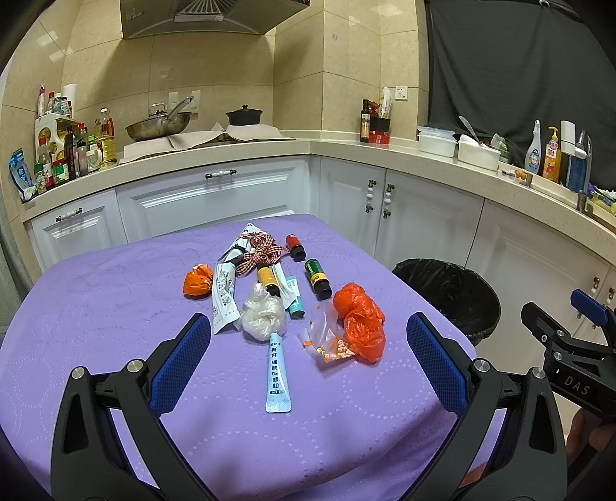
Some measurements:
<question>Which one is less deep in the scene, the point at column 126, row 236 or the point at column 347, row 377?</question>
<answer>point at column 347, row 377</answer>
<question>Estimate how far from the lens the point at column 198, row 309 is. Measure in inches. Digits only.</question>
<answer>11.3</answer>
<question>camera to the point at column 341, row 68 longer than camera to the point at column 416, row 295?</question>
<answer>Yes.</answer>
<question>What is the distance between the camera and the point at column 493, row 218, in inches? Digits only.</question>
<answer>18.8</answer>
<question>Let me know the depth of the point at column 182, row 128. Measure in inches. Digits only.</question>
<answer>32.2</answer>
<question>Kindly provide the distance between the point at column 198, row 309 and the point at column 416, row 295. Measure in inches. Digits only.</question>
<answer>12.3</answer>
